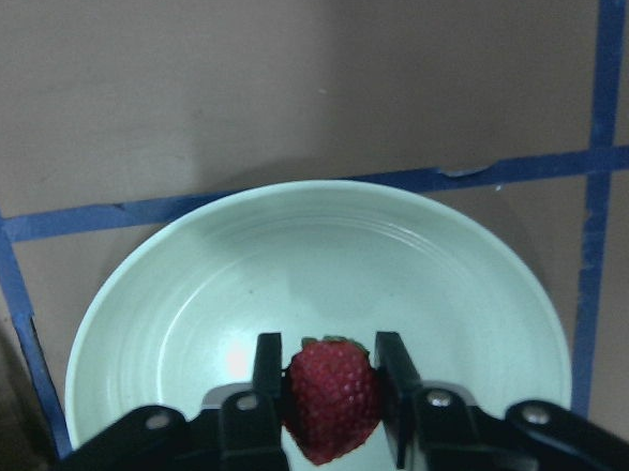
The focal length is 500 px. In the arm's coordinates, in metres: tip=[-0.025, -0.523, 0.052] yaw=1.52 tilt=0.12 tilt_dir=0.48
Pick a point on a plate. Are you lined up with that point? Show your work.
Plate: at (318, 258)
Where the gripper would land: (330, 362)
Gap right in the image ≈ 0.000 m
Gap up in the image ≈ 0.019 m
Image right, in the arm's axes = (cos(yaw), sin(yaw)) = (cos(1.52), sin(1.52)) = (0.051, 0.999)
Image up, in the arm's axes = (-sin(yaw), cos(yaw)) = (-0.999, 0.051)
Move = gap right · image right + gap up · image up = 0.000 · (0.051, 0.999) + 0.019 · (-0.999, 0.051) = (-0.019, 0.001) m
New position = tip + move = (-0.025, -0.523) + (-0.019, 0.001) = (-0.044, -0.522) m
Length of the move = √((-0.019)² + 0.001²) = 0.019 m
Lined up (within 0.02 m)? 0.019 < 0.02, so yes
